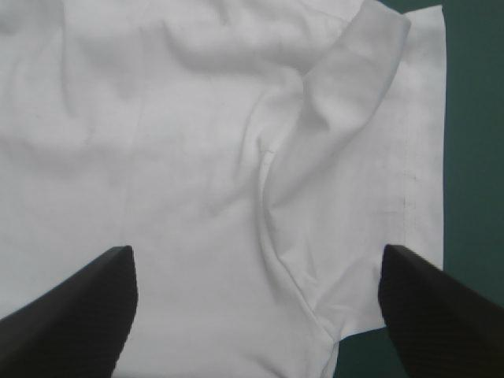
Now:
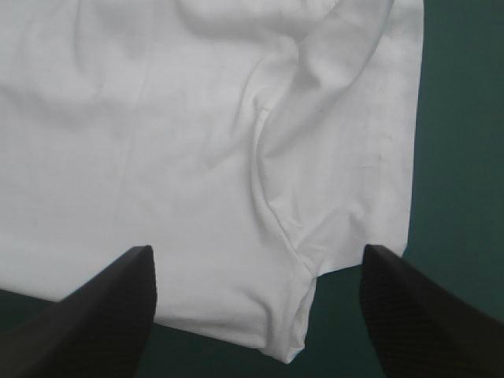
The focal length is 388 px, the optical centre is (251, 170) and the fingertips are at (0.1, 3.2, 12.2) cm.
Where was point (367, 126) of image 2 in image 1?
[387, 165]
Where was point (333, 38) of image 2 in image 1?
[341, 73]
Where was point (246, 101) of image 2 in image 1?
[248, 142]
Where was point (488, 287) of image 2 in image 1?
out of view
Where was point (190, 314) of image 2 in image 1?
out of view
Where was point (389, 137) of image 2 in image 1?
[413, 177]
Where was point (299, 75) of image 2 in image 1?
[305, 114]
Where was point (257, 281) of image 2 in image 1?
[271, 347]
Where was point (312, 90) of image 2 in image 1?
[319, 133]
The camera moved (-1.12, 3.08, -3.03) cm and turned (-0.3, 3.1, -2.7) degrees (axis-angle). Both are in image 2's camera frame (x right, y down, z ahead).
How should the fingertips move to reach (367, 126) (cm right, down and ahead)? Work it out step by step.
In image 1: (387, 165)
Lens distortion: small
Without the rotation = (387, 165) rotated by (0.3, -3.1, 2.7) degrees = (364, 169)
Disparity in y = 169 - 126 = 43 px
Pixels from centre = 169 - 170 = -1 px
Depth = (focal length × move down - pixels from centre × move ahead) / disparity = (388 × 3.08 - (-1) × (-3.03)) / 43 = (1195.04 - 3.03) / 43 = 1192.01 / 43 = 27.7 cm
Right of the camera = (x - centre x) × depth / focal length = (367 - 251) × 27.7 / 388 = 8.3 cm
Down from the camera = (y - centre y) × depth / focal length = (126 - 170) × 27.7 / 388 = -3.1 cm
Offset = (right, down, depth) - fingertips = (8.3, -3.1, 27.7) - (0.1, 3.2, 12.2) = (8.2, -6.3, 15.5) cm
Would closing now pinch that exact spot? no
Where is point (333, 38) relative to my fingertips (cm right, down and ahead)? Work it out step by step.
In image 1: (341, 73)
Lens distortion: small
Without the rotation = (341, 73) rotated by (0.3, -3.1, 2.7) degrees = (324, 76)
Disparity in y = 76 - 38 = 38 px
Pixels from centre = 76 - 170 = -94 px
Depth = (focal length × move down - pixels from centre × move ahead) / disparity = (388 × 3.08 - (-94) × (-3.03)) / 38 = (1195.04 - 284.82) / 38 = 910.22 / 38 = 24.0 cm
Right of the camera = (x - centre x) × depth / focal length = (333 - 251) × 24.0 / 388 = 5.1 cm
Down from the camera = (y - centre y) × depth / focal length = (38 - 170) × 24.0 / 388 = -8.2 cm
Offset = (right, down, depth) - fingertips = (5.1, -8.2, 24.0) - (0.1, 3.2, 12.2) = (5.0, -11.4, 11.8) cm
Would closing now pinch that exact spot? no
